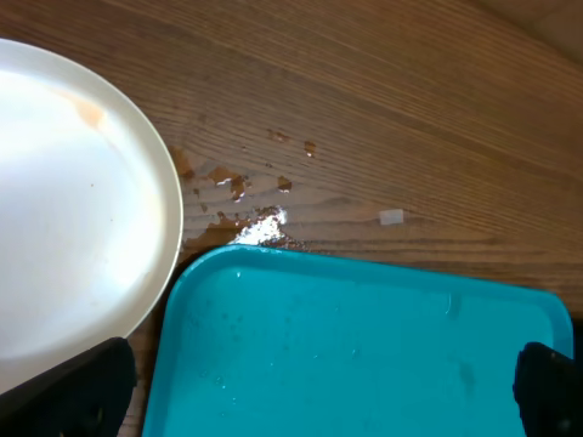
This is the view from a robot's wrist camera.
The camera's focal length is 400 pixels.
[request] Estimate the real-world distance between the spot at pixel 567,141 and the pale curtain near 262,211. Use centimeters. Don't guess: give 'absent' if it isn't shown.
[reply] absent
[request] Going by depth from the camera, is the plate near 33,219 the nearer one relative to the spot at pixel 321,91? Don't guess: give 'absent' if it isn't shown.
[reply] yes
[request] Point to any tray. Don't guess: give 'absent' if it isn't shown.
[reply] 360,340
